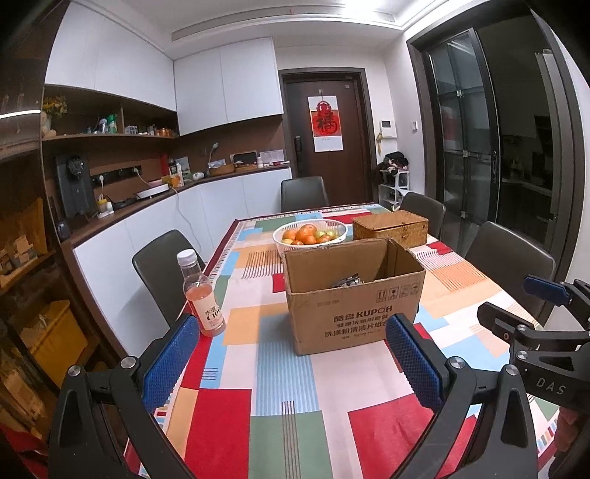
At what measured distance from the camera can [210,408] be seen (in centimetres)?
29.0

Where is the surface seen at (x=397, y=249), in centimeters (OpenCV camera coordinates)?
(21.1, -0.3, 42.2)

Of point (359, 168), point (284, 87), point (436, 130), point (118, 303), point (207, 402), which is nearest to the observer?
point (207, 402)

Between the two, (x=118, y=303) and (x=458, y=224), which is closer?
(x=118, y=303)

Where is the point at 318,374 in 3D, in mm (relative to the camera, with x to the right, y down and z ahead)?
(43, 211, 343)

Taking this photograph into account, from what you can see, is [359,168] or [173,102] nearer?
[173,102]

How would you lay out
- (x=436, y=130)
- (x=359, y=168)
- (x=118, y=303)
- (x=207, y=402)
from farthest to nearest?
1. (x=359, y=168)
2. (x=436, y=130)
3. (x=118, y=303)
4. (x=207, y=402)

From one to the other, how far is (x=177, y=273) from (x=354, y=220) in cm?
74.8

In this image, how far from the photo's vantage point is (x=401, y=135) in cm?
201.4

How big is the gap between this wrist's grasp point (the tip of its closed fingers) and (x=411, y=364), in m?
0.074

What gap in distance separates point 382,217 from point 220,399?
0.726m

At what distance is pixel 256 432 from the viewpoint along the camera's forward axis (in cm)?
25.0

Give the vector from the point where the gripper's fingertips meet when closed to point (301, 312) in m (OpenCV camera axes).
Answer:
(0.013, 0.059, 0.204)

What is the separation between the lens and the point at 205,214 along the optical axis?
2.085 m

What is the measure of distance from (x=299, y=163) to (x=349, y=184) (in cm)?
64.1

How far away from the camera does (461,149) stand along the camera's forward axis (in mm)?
1293

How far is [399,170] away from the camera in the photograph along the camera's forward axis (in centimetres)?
203.7

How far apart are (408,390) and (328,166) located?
249.1cm

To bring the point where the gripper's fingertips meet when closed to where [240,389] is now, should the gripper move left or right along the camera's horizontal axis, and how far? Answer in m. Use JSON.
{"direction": "left", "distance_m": 0.088}

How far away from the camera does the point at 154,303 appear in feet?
3.540

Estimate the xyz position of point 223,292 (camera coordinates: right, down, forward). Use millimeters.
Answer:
(-196, 118, 619)

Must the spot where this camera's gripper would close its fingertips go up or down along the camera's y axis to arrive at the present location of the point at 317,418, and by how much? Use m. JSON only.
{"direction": "down", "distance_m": 0.212}

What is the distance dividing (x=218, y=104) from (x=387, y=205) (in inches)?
79.41

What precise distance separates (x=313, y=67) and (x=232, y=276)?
2.363m

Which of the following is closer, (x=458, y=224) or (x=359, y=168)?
(x=458, y=224)

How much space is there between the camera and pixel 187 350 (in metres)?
0.096

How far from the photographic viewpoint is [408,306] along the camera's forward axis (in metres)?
0.348
